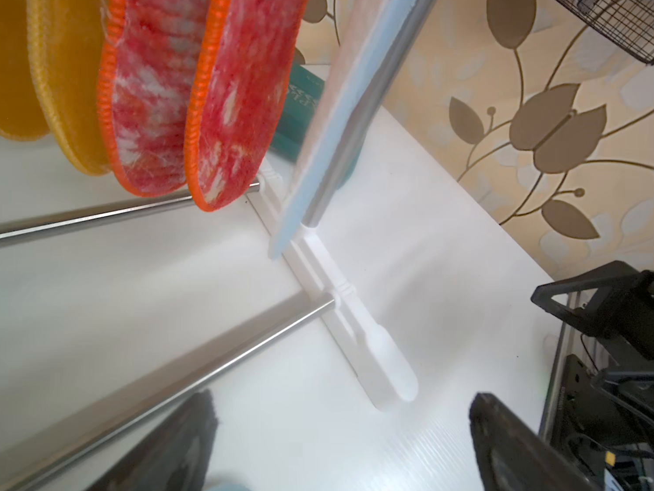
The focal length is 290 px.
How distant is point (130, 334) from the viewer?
0.825ft

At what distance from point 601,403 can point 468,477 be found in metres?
0.21

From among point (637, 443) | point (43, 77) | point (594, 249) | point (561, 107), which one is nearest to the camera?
point (43, 77)

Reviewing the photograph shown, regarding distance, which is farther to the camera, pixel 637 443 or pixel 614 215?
pixel 614 215

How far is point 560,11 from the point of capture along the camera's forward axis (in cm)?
47.6

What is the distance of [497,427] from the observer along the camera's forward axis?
3.05 inches

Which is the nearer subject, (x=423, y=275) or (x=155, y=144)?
(x=155, y=144)

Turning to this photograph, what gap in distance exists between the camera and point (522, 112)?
22.19 inches

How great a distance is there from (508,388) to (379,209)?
0.29 meters

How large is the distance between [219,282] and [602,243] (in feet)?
2.30

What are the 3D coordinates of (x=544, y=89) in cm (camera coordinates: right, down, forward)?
(41.4, -27.8, 52.9)

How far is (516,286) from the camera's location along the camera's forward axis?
0.51 meters

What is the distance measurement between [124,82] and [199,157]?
0.155 feet

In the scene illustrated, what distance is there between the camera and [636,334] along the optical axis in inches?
8.30

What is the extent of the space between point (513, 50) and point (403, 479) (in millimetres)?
682

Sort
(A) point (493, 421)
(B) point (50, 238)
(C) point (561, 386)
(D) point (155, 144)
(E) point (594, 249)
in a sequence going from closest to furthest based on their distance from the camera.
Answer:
(A) point (493, 421) → (D) point (155, 144) → (B) point (50, 238) → (C) point (561, 386) → (E) point (594, 249)

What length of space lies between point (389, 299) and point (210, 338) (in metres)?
0.21

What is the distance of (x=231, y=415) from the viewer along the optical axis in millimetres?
247

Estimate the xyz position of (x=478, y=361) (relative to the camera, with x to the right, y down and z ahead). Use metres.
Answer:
(0.201, 0.144, 0.379)

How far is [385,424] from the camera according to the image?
0.950ft

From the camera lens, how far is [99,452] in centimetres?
20.8

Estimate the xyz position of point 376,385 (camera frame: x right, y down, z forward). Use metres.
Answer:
(0.049, 0.127, 0.285)

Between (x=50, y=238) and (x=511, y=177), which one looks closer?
(x=50, y=238)
